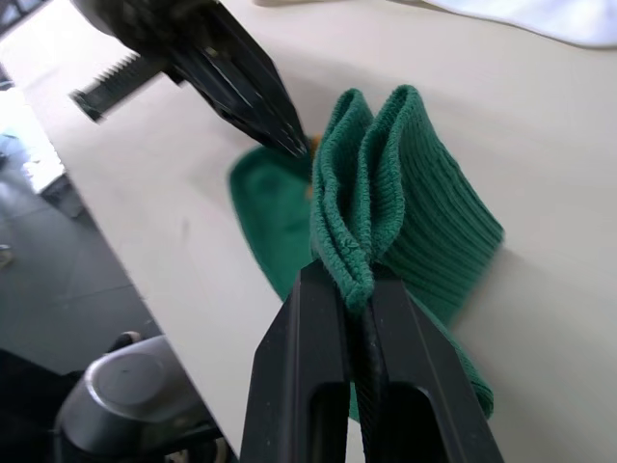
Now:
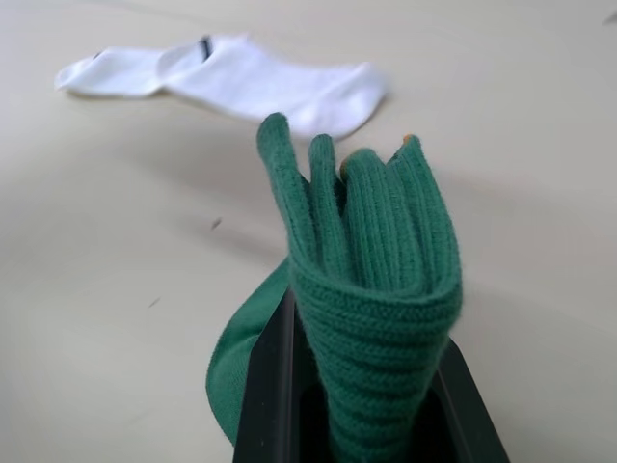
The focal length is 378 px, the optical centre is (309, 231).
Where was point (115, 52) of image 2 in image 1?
out of view
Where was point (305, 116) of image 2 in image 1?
[571, 15]
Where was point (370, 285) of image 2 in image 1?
on the gripper
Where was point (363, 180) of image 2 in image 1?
moved
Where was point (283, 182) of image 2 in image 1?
moved
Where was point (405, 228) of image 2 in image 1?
moved
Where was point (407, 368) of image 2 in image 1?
on the gripper
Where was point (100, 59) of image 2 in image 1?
out of view
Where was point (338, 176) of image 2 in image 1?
on the gripper
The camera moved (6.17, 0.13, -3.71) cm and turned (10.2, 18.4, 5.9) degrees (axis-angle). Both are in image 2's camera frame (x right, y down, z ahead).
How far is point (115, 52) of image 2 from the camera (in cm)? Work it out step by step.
Match in image 1: out of view, so can't triangulate
Depth ≈ 38.2 cm
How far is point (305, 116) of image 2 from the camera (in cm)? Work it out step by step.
Match in image 1: (571, 15)
Lens distortion: small
Without the rotation = (571, 15) rotated by (-10.2, -18.4, -5.9) degrees = (393, 104)
Disparity in x = 393 − 305 = 88 px
Pixels from centre = 393 − 309 = 84 px
Depth = (focal length × move right − pixels from centre × move ahead) ÷ disparity = (378 × 6.17 − 84 × (-3.71)) ÷ 88 = (2332.26 − (-311.64)) ÷ 88 = 2643.9 ÷ 88 = 30.0 cm
